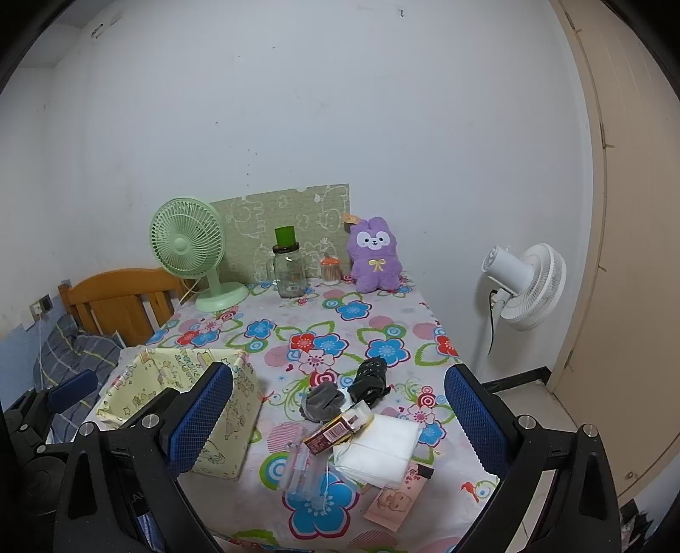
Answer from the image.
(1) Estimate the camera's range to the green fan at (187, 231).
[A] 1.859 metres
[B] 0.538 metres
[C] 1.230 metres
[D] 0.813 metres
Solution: [B]
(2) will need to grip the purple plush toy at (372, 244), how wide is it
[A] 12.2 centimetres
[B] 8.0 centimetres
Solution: [A]
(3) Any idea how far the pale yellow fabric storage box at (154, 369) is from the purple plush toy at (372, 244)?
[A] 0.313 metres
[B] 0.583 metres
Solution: [B]
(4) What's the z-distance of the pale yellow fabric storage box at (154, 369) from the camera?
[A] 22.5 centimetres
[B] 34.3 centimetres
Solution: [B]
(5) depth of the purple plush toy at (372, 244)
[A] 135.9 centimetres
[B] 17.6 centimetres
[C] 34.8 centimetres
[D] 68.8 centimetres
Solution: [D]
